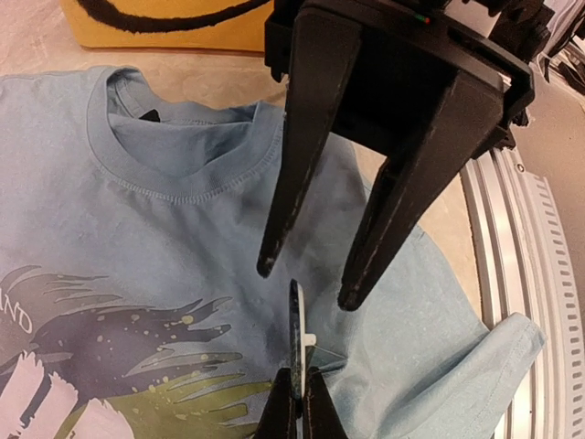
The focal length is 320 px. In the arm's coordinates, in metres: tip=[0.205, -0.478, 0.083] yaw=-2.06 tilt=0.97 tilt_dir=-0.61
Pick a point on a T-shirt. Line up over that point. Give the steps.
T-shirt: at (144, 328)
Where the gripper would land: (274, 381)
Error right in the image ≈ -0.070 m
Error up in the image ≈ 0.024 m
Image right, in the arm's axes = (cos(yaw), sin(yaw)) = (cos(-2.06), sin(-2.06)) = (-0.470, -0.883)
Image up, in the arm's axes = (-sin(yaw), cos(yaw)) = (0.883, -0.470)
Move = error right × image right + error up × image up = -0.070 × (-0.470, -0.883) + 0.024 × (0.883, -0.470) = (0.054, 0.051) m
New position = tip + move = (0.205, -0.478) + (0.054, 0.051) = (0.259, -0.427) m
Length of the move = √(0.054² + 0.051²) = 0.074 m
Already lined up (within 0.02 m)? 0.074 ≥ 0.02, so no
